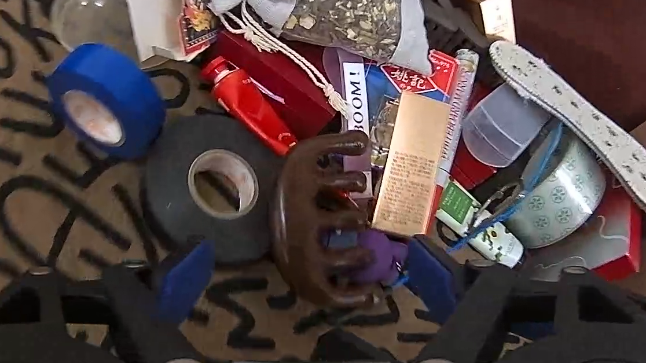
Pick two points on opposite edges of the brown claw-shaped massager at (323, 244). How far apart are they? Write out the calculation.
Physical size ≈ 8.0 cm
Edge pixels: (317, 136), (327, 306)
Size in the image = sqrt((327 - 317)^2 + (306 - 136)^2) = 170 px
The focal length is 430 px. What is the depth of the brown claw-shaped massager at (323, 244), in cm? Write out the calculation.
Depth = focal length * physical size / size in the image = 430 * 8.0 / 170 = 20.2 cm
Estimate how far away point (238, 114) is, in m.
0.217
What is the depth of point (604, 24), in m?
0.292
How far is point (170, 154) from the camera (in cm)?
19.0
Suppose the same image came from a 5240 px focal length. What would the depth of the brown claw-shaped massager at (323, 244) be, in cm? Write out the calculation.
Depth = focal length * physical size / size in the image = 5240 * 8.0 / 170 = 246.6 cm
